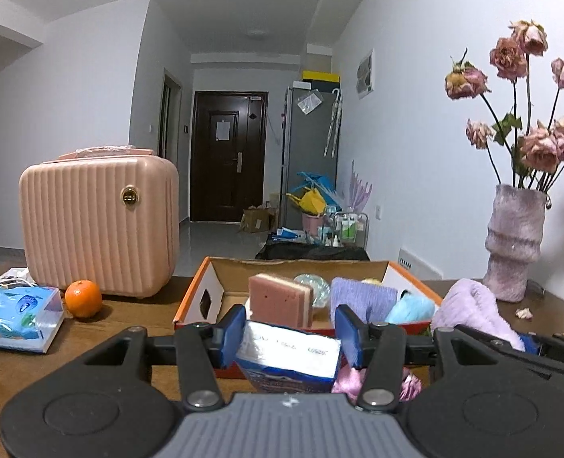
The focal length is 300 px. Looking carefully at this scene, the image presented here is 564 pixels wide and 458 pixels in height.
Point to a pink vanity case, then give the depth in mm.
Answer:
[99,226], 413 mm

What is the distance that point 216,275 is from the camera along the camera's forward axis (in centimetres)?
49.9

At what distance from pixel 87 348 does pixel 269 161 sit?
14.752 feet

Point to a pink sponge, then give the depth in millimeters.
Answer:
(279, 299), 314 millimeters

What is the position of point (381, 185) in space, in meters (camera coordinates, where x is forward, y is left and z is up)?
(1.810, -0.627, 0.279)

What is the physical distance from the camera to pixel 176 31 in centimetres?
303.8

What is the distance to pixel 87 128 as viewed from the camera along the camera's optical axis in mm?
2280

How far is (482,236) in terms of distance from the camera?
85.6 cm

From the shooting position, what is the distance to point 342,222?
194.0cm

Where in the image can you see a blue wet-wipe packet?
[14,316]

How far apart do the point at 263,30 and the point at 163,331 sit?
150.76 inches

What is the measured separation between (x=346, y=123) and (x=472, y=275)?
2.09m

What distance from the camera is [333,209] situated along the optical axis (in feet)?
7.72

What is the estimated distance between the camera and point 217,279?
498 mm

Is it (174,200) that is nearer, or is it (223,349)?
(223,349)

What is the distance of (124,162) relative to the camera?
0.40 meters

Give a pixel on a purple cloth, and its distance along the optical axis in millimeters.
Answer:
(363, 296), 361 millimeters

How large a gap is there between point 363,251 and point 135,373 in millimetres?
1215

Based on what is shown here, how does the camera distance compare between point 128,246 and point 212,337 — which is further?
point 128,246

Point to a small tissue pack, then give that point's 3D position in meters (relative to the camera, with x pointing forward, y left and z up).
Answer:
(289, 356), at (0.134, -0.003, -0.061)

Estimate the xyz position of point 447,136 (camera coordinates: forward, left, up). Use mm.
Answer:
(1063, -681, 387)

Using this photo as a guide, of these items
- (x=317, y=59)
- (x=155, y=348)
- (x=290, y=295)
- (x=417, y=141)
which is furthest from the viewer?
(x=317, y=59)

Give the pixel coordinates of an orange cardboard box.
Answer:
[413, 327]
